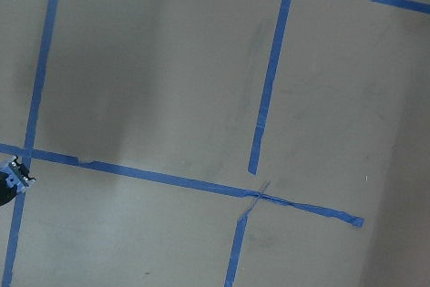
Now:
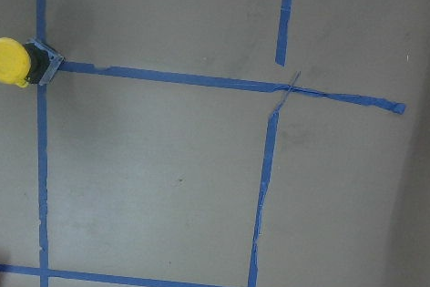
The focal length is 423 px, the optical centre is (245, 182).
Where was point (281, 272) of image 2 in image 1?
out of view
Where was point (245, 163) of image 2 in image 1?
[212, 261]
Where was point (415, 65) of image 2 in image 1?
[373, 184]
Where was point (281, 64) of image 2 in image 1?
[253, 173]
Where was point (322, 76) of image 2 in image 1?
[290, 187]
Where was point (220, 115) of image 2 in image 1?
[191, 214]
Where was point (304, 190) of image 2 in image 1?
out of view
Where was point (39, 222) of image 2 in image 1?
out of view
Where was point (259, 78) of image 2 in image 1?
[231, 184]
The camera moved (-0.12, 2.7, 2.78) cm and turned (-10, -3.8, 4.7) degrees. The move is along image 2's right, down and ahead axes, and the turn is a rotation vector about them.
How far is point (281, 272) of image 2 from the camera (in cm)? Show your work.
Match in image 1: out of view, so can't triangulate
Depth ≈ 48.5 cm
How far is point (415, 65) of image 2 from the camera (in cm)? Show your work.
Match in image 1: (373, 184)
Lens distortion: small
With the camera's turn undone = (373, 184) rotated by (10, 3.8, -4.7) degrees = (403, 97)
Disparity in y = 97 − 65 = 32 px
Pixels from centre = 97 − 182 = -85 px
Depth = (focal length × move down − pixels from centre × move ahead) / disparity = (423 × 2.7 − (-85) × 2.78) / 32 = (1142.1 − (-236.3)) / 32 = 1378.4 / 32 = 43.1 cm
